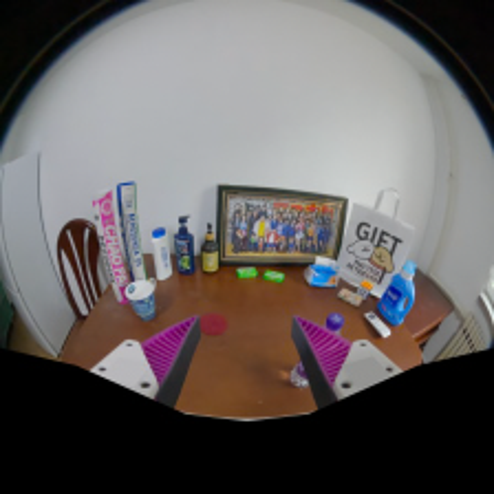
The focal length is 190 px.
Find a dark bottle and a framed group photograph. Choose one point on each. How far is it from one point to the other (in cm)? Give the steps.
Dark bottle: pixel (210, 248), depth ≈ 74.0 cm
Framed group photograph: pixel (281, 223), depth ≈ 84.0 cm
Offset across the image ≈ 31.0 cm
Depth offset = 84.0 − 74.0 = 10.0 cm
Total distance = √(offset across the image² + depth offset²) = √(31.0² + 10.0²) = 32.6 cm
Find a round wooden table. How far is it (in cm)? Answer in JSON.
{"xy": [239, 320], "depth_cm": 57.2}
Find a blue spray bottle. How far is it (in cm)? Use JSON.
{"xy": [184, 245], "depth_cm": 70.4}
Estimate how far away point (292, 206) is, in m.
0.826
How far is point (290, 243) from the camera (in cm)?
87.2
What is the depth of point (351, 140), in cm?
75.9
